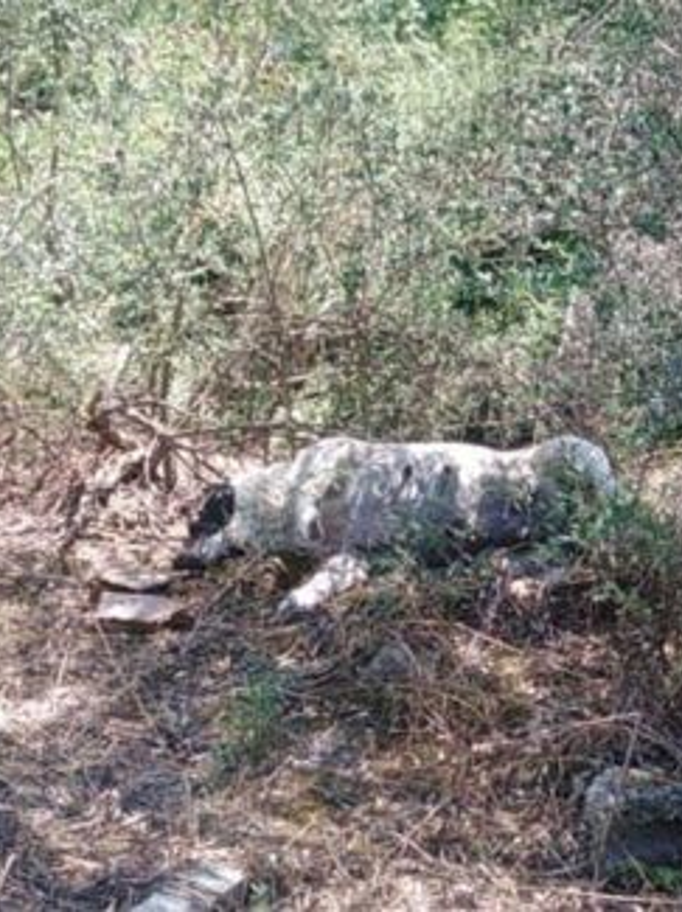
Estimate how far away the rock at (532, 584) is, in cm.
434.0
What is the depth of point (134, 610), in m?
4.676
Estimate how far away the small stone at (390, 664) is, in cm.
409.4
